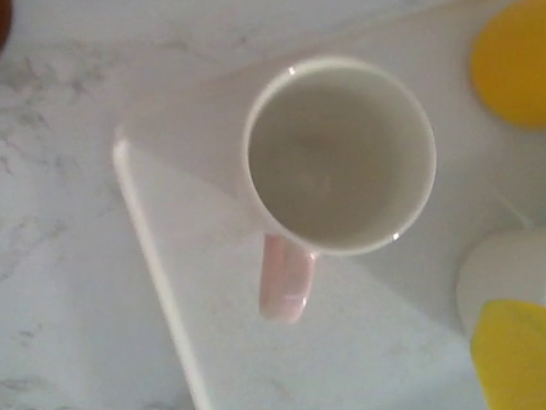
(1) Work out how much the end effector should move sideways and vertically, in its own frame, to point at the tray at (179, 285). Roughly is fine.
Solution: Go 0.02m left and 0.13m down.
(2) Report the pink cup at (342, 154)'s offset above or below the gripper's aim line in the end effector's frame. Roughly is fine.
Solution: Move the gripper 0.06m down.
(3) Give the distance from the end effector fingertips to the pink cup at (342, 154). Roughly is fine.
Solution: It's 0.20m.
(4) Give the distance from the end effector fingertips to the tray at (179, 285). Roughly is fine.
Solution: It's 0.20m.
